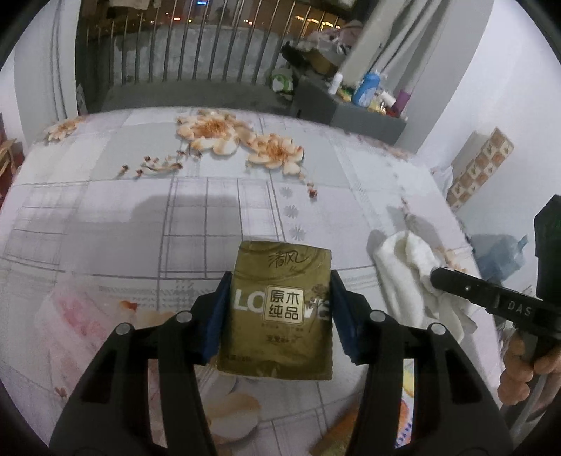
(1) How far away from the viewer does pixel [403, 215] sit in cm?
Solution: 24.6 cm.
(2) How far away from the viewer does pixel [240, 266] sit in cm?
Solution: 10.2 cm.
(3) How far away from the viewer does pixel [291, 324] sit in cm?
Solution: 8.7 cm.
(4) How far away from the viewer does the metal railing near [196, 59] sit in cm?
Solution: 151.0 cm.
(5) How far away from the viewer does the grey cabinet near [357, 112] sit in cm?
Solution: 81.8 cm.
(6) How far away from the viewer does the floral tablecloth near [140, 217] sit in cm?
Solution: 14.7 cm.
